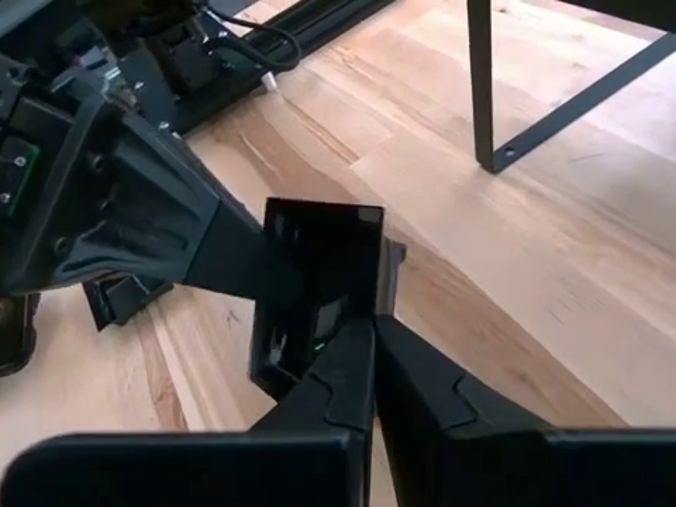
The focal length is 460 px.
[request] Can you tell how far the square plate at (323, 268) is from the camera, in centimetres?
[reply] 14.4
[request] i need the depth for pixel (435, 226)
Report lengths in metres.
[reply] 0.284
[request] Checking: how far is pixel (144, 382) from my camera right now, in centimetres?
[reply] 28.3
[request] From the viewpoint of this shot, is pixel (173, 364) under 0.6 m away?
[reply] yes
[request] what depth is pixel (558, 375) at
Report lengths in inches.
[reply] 8.3
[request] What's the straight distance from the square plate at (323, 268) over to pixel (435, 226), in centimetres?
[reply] 15.6
